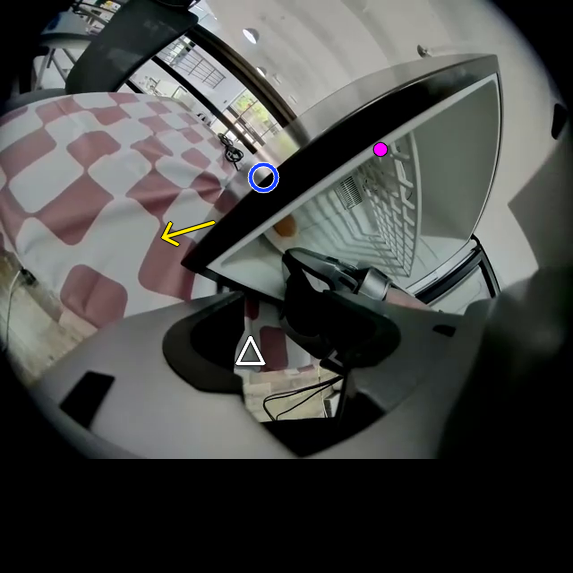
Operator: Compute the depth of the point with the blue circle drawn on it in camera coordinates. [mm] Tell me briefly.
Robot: It's about 77 mm away.
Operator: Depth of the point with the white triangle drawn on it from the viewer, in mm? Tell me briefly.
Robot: About 140 mm.
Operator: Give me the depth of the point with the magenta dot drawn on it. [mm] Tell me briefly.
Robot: It's roughly 64 mm from the lens.
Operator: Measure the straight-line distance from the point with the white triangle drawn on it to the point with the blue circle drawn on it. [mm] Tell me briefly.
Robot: Approximately 206 mm.
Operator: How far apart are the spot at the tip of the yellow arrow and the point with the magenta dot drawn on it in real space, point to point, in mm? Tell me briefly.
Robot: Somewhere around 227 mm.
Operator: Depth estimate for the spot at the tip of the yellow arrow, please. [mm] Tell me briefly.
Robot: The camera is 133 mm from the spot at the tip of the yellow arrow.
